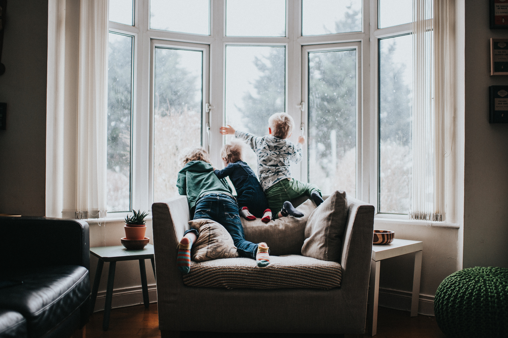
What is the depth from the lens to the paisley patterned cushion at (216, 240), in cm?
180.7
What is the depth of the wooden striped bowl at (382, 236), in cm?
215.6
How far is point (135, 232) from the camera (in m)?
2.197
